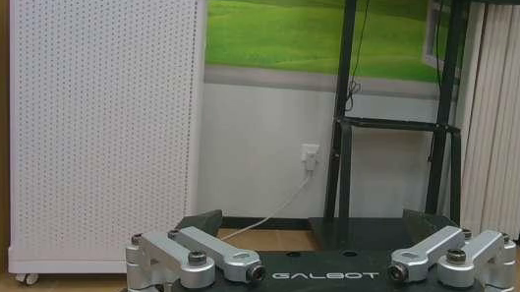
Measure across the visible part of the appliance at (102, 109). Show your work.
True size ≈ 55.7 cm
Opposite edges: (10, 110), (201, 109)
Size in pixels = √((201 − 10)² + (110 − 109)²) = 191 px
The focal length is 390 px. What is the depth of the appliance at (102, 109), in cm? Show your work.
Depth = focal length × true size / size in pixels = 390 × 55.7 / 191 = 113.7 cm
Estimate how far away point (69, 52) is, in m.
1.15
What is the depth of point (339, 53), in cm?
180.3
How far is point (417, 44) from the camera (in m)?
1.85
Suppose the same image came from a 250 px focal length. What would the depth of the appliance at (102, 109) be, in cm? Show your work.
Depth = focal length × true size / size in pixels = 250 × 55.7 / 191 = 72.9 cm
